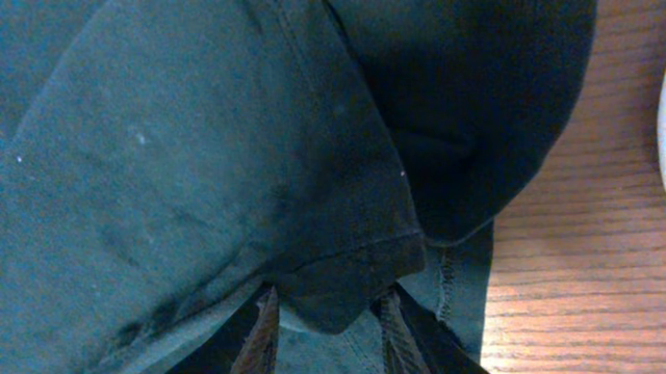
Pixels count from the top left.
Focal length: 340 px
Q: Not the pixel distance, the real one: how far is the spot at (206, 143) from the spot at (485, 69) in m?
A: 0.096 meters
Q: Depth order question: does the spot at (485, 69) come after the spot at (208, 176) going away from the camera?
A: no
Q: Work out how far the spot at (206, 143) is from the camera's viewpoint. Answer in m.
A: 0.122 meters
